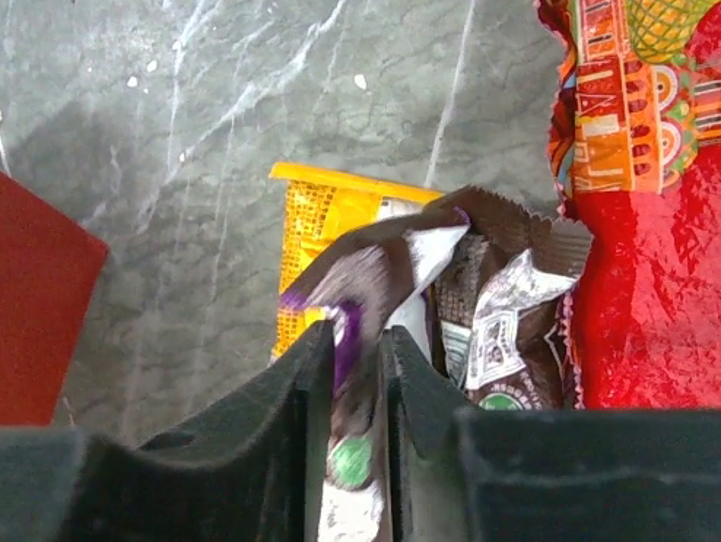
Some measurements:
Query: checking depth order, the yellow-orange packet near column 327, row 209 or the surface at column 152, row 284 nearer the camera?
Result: yellow-orange packet near column 327, row 209
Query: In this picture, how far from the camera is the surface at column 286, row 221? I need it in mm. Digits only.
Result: 205
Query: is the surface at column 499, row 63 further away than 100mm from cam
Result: Yes
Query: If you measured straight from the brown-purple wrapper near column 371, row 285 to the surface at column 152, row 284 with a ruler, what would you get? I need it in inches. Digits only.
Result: 5.6
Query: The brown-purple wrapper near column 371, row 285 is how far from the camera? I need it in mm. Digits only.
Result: 143
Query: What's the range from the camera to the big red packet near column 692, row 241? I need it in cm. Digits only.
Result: 13.9
